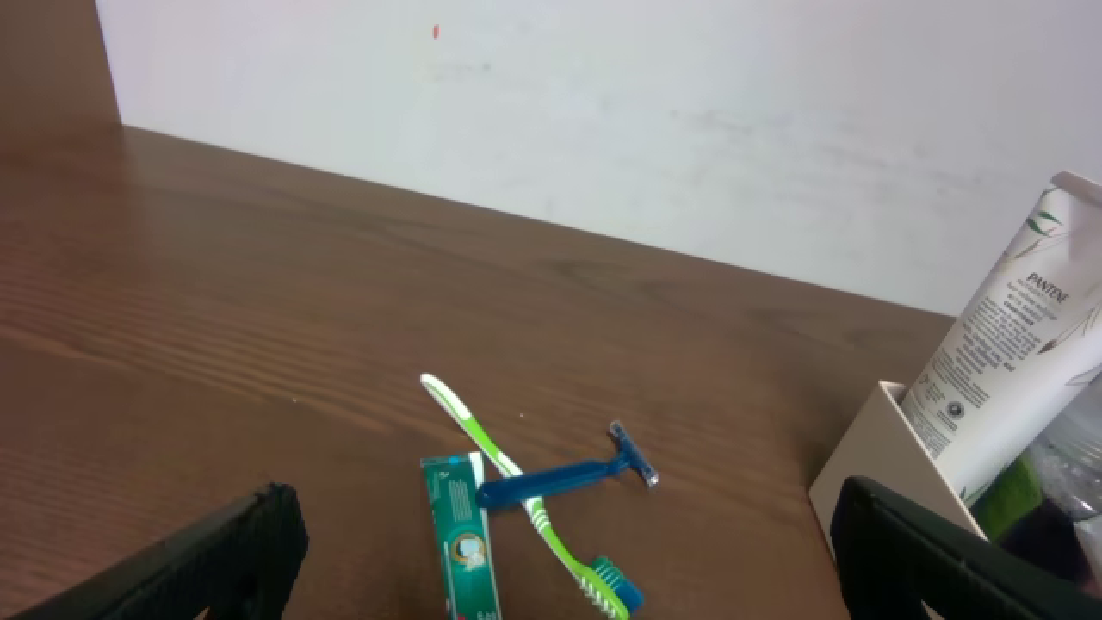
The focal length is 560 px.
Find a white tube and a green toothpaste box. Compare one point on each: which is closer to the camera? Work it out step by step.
White tube: at (1016, 360), depth ≈ 24.1 cm
Green toothpaste box: at (453, 472), depth ≈ 29.3 cm
Comparison: 24.1 < 29.3
Closer to the camera: white tube
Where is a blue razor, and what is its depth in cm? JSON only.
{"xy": [507, 491], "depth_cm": 28.5}
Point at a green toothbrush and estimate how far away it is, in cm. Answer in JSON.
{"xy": [591, 576], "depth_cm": 25.9}
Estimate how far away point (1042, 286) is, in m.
0.235
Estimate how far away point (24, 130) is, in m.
0.538
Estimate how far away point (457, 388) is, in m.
0.366
